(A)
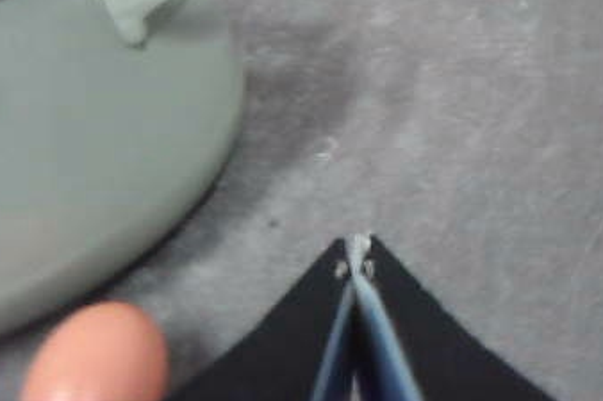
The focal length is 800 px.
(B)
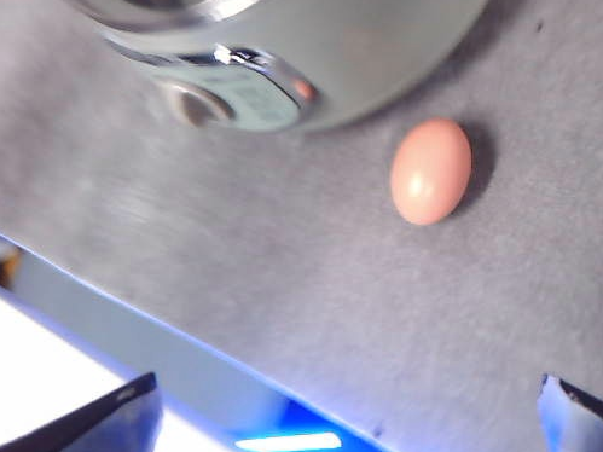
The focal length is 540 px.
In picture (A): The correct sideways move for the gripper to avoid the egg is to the right.
